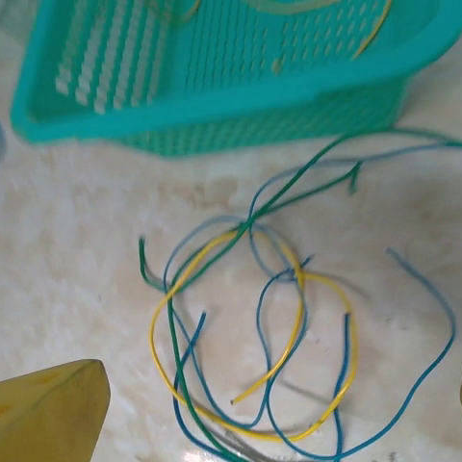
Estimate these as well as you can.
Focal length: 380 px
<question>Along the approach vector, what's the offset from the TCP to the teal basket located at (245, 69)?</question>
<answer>About 27.1cm along the axis.</answer>
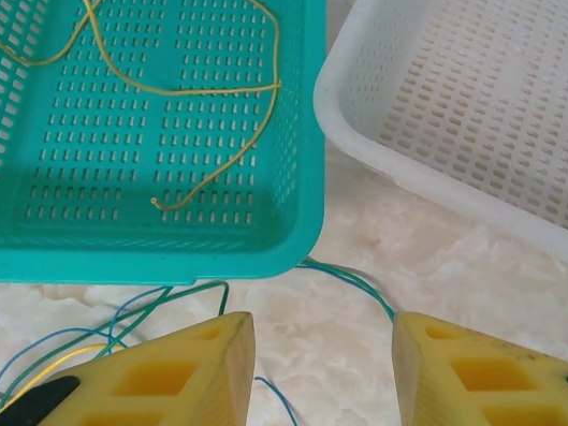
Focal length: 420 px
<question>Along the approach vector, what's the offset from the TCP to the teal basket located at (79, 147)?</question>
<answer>About 23.5cm along the axis.</answer>
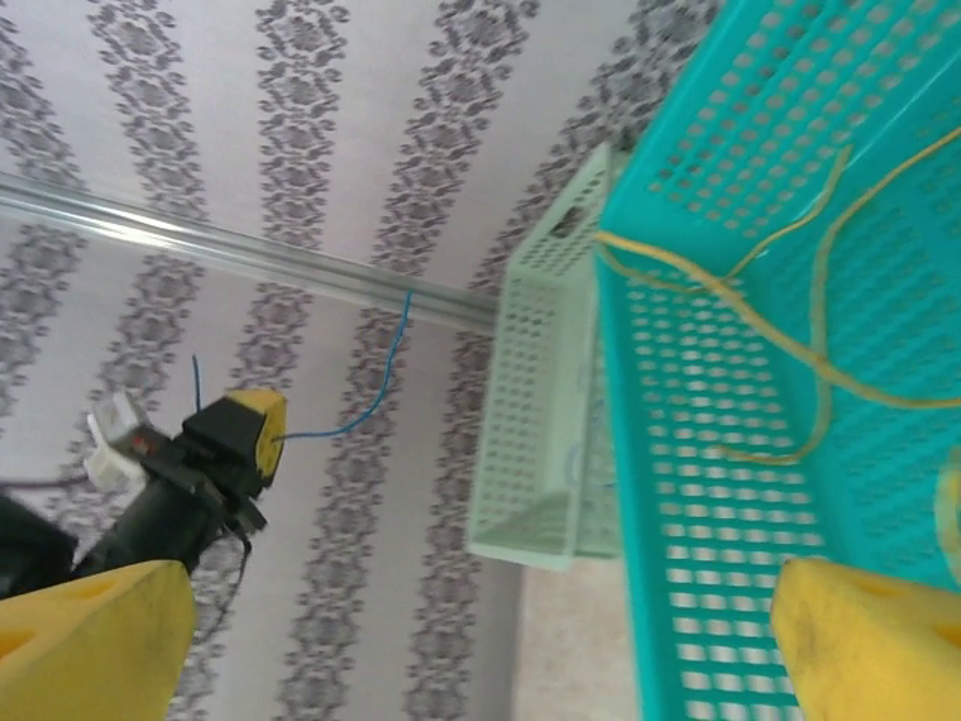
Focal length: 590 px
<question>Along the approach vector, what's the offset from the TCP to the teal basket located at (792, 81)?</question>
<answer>About 26.9cm along the axis.</answer>
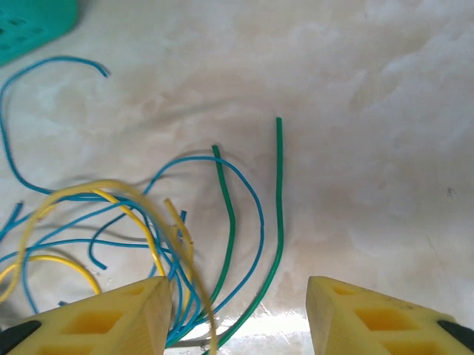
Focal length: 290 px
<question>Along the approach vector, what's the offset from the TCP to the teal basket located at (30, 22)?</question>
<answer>About 9.4cm along the axis.</answer>
